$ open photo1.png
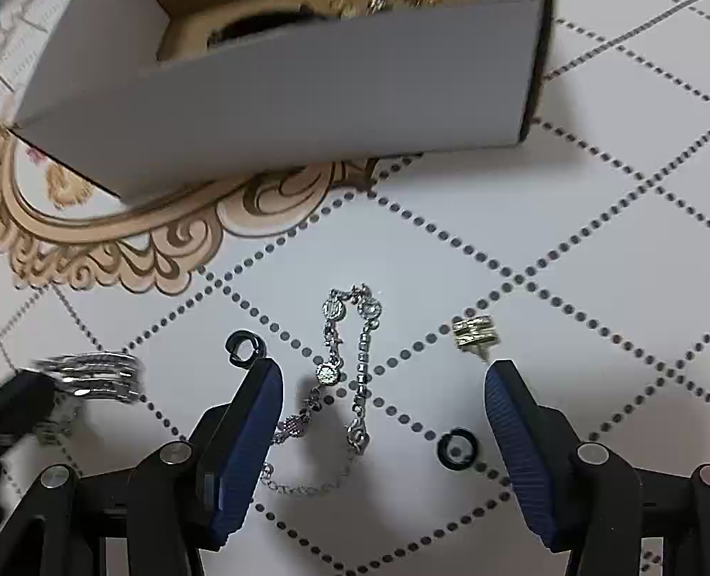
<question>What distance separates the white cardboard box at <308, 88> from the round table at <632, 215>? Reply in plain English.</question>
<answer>Around 11.3cm.</answer>
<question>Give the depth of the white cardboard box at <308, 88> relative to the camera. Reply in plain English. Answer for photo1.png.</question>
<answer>About 11.0cm.</answer>
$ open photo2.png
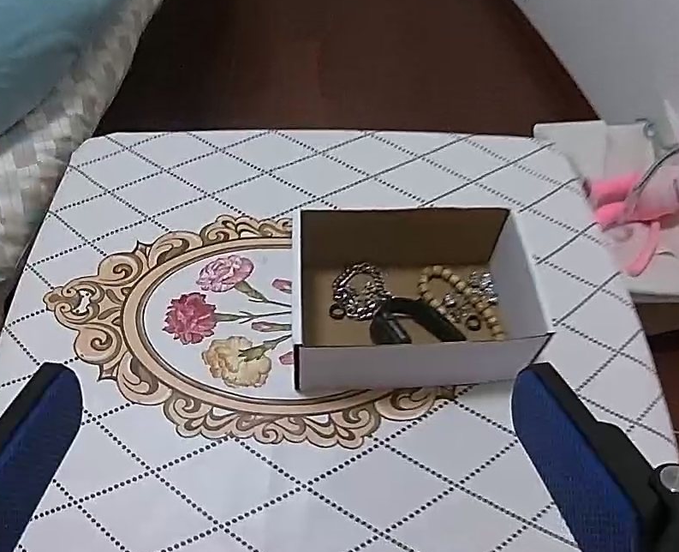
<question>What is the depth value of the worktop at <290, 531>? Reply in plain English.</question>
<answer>I'd estimate 31.9cm.</answer>
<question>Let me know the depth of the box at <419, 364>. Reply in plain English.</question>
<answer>Maybe 35.5cm.</answer>
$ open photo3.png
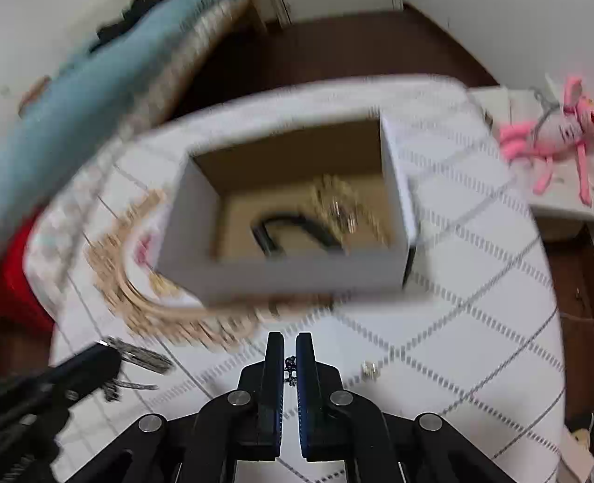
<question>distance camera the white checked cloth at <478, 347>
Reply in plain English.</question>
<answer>16.6cm from the camera.</answer>
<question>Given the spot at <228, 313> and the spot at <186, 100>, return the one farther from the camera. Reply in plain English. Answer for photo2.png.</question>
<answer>The spot at <186, 100> is further.</answer>
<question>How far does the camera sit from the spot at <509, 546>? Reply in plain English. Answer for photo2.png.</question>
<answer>Roughly 31.7cm.</answer>
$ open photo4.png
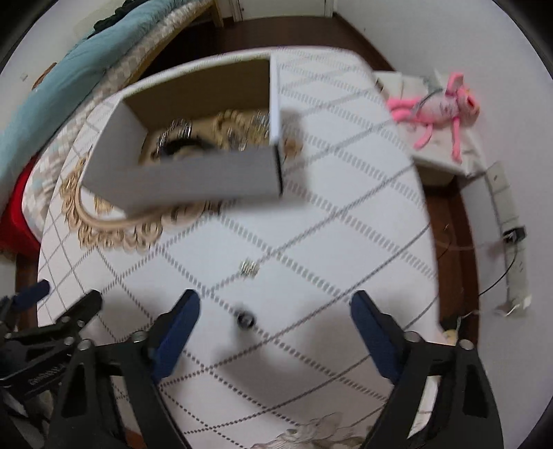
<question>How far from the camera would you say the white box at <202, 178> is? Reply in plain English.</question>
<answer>Estimated at 14.4cm.</answer>
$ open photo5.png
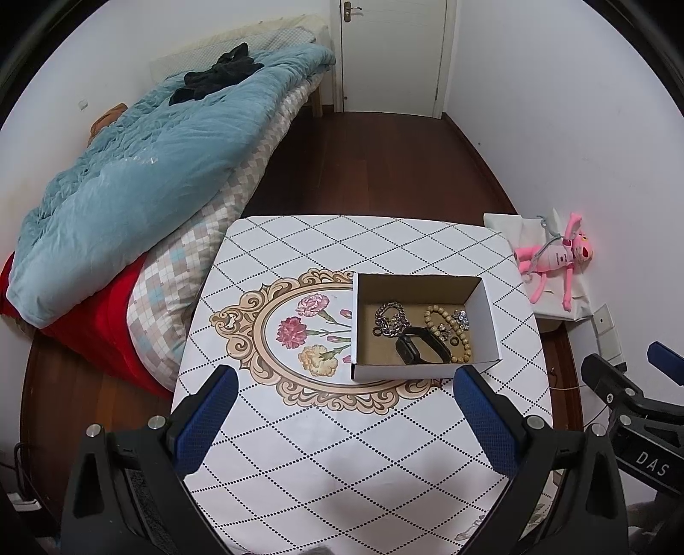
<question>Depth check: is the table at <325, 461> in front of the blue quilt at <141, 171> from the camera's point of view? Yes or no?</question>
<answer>Yes.</answer>
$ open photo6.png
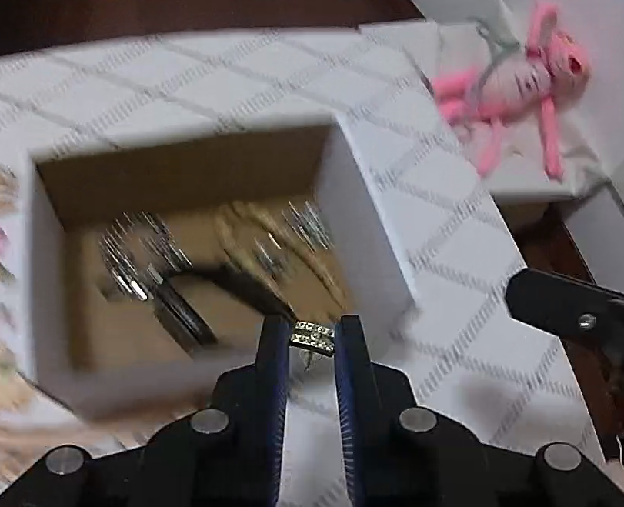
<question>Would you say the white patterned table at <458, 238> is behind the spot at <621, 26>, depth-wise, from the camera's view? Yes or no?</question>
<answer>No.</answer>
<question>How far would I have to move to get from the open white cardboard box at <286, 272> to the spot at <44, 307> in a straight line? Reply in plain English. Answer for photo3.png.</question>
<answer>They're about 46.3cm apart.</answer>
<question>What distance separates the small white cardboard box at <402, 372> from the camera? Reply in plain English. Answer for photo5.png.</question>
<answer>It's 28.3cm away.</answer>
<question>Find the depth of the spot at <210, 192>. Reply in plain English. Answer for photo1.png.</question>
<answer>16.4cm.</answer>
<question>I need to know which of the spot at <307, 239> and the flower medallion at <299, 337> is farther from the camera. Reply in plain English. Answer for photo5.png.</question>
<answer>It's the spot at <307, 239>.</answer>
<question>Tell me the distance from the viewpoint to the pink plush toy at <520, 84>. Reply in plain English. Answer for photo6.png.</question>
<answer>Roughly 71.8cm.</answer>
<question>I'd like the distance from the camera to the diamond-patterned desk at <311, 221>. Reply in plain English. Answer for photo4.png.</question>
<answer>Looks like 17.1cm.</answer>
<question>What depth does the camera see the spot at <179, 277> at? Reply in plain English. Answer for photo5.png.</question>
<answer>Approximately 40.3cm.</answer>
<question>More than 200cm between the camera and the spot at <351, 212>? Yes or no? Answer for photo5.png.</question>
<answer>No.</answer>
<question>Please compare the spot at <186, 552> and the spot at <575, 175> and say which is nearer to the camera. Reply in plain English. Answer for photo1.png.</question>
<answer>The spot at <186, 552>, by the look of it.</answer>
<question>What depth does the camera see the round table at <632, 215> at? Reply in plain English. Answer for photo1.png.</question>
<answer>It's 12.5cm away.</answer>
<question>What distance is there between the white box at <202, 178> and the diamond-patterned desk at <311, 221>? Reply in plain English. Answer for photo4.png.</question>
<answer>Straight line: 9.1cm.</answer>
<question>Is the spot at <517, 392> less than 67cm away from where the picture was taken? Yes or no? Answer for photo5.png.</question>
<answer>Yes.</answer>
